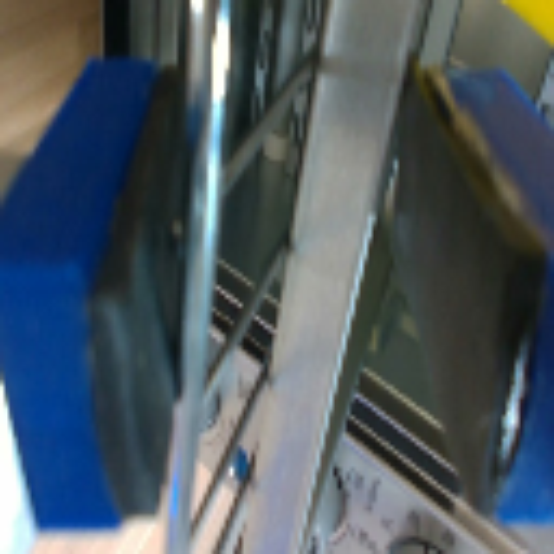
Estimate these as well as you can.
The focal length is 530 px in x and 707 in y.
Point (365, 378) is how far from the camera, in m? 0.236
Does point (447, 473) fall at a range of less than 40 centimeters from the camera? Yes
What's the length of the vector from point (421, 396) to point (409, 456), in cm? 2.1
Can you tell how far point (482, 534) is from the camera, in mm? 214
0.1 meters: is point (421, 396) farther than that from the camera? Yes
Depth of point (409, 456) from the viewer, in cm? 22.5
